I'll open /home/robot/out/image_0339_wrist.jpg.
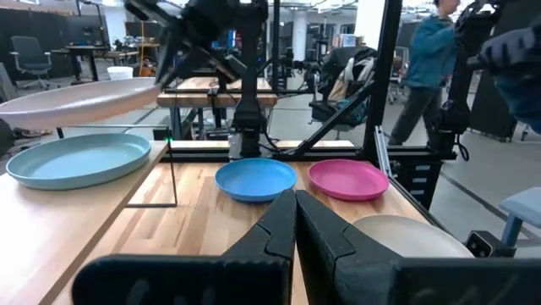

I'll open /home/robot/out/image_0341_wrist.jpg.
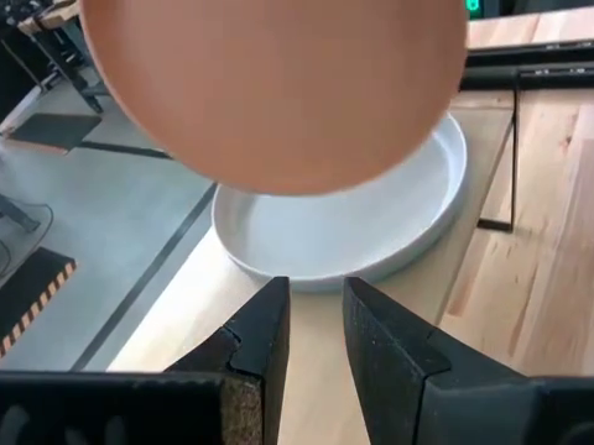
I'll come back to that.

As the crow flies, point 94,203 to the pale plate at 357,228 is 259 cm.
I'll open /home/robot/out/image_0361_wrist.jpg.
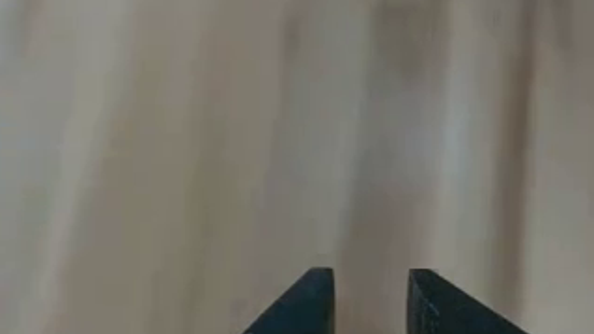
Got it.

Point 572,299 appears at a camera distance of 28 cm.
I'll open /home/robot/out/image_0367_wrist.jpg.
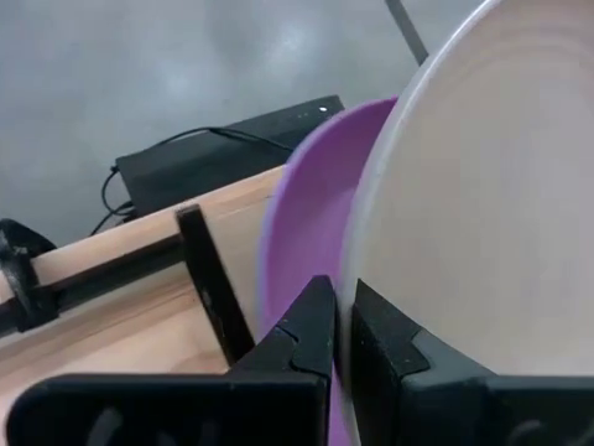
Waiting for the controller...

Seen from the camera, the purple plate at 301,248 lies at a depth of 19 cm.
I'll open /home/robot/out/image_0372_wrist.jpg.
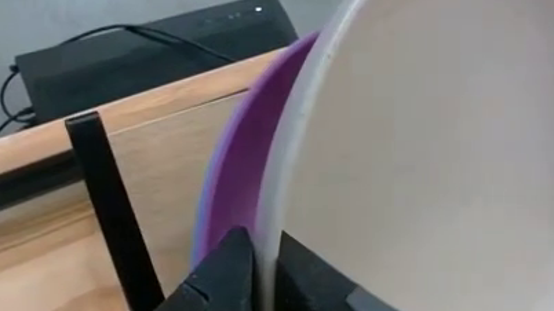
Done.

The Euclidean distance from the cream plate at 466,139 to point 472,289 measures 5 cm.
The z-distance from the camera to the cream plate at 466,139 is 15 cm.
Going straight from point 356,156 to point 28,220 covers 24 cm.
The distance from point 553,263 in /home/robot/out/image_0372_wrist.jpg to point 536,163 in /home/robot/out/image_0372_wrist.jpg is 4 cm.
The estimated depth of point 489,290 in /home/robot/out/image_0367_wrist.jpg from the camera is 14 cm.
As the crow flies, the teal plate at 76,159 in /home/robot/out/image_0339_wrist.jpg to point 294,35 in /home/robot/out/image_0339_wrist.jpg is 432 cm.
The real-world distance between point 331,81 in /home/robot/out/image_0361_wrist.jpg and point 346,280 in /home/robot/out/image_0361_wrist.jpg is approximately 10 cm.
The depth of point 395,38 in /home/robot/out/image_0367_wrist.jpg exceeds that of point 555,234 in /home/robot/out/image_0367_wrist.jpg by 144 cm.
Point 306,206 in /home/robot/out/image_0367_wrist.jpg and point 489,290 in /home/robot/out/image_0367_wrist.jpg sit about 9 cm from each other.
